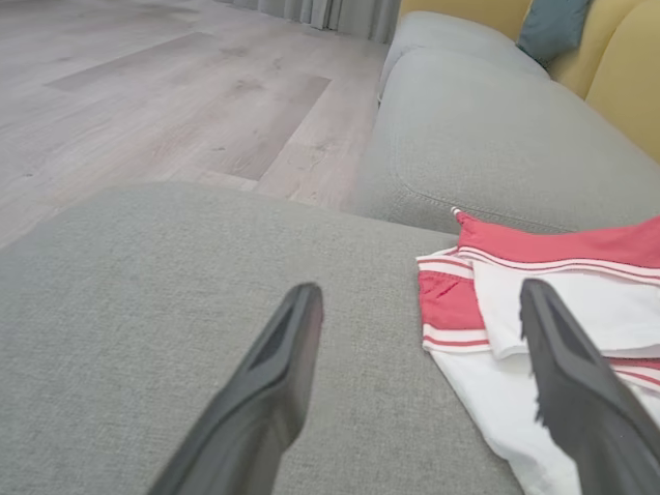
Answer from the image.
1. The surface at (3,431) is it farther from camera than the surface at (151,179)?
Nope.
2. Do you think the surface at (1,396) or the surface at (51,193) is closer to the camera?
The surface at (1,396).
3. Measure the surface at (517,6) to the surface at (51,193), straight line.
2393 mm.
